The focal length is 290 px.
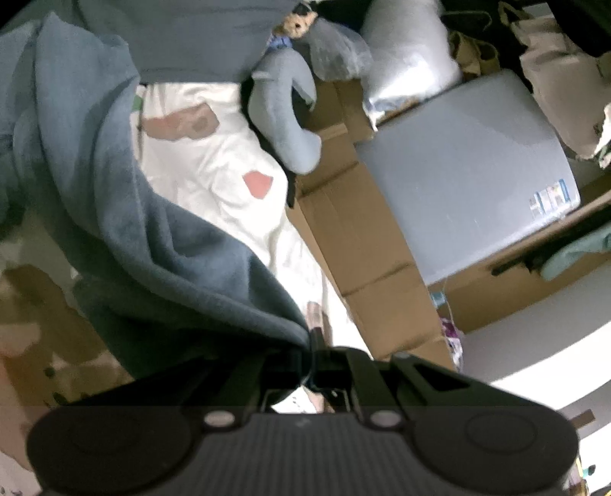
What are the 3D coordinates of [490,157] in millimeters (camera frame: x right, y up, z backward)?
(467, 263, -555)

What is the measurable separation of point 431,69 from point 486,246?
456mm

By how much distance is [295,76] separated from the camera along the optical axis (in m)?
0.50

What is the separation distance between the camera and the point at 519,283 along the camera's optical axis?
0.77 meters

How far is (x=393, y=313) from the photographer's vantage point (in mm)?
677

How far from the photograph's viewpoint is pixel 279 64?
17.33 inches

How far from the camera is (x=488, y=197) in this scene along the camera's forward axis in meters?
0.59

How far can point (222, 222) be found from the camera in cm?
34.8

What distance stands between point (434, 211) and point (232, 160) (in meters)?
0.50

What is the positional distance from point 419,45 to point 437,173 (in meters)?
0.32

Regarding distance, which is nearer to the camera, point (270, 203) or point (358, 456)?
point (358, 456)

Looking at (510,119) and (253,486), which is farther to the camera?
(510,119)

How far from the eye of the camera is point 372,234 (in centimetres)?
64.6

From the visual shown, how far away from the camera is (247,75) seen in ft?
1.49

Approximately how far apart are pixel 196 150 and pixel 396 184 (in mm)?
490

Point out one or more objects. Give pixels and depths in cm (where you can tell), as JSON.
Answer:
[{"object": "grey bin lid", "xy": [465, 163], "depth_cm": 58.5}, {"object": "blue fleece garment", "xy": [126, 244]}]

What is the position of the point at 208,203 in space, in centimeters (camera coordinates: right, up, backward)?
(-11.6, 7.4, -33.6)

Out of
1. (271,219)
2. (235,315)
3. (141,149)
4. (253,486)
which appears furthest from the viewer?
(271,219)
